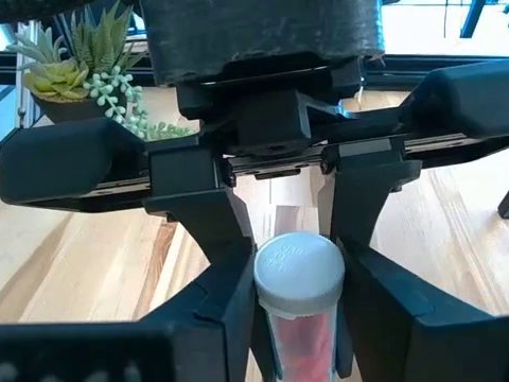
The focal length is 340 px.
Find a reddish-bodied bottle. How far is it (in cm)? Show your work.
Pixel: (297, 287)
Endpoints: (261, 306), (337, 306)
Span in pixels = 337 − 261 = 76 px
True span ≈ 2.0 cm
Distance = focal length × true span ÷ span in pixels = 340 × 2.0 ÷ 76 = 8.9 cm
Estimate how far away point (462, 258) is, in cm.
27.9
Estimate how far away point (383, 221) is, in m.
0.309
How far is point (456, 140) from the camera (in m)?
0.125
